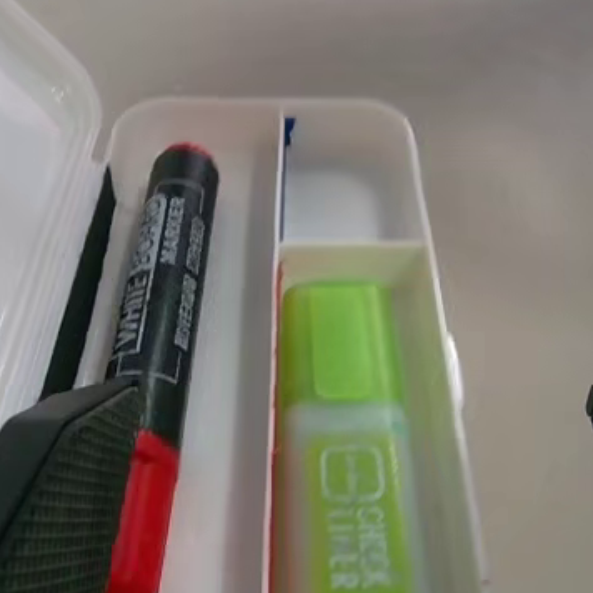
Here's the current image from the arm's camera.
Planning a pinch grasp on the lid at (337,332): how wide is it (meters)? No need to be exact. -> Approximately 0.03m
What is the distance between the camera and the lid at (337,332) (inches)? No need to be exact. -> Approximately 6in
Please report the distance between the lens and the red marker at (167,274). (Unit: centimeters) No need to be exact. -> Approximately 16cm
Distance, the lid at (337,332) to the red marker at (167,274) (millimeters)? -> Approximately 44mm
